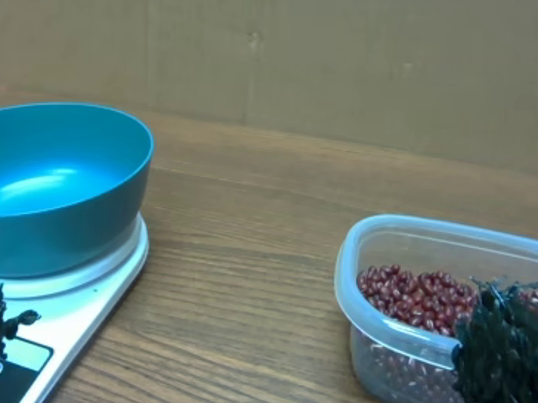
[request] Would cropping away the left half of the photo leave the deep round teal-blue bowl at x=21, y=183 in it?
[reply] no
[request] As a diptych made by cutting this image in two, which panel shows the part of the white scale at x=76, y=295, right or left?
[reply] left
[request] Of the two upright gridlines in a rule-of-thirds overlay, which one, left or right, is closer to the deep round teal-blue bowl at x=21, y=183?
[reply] left
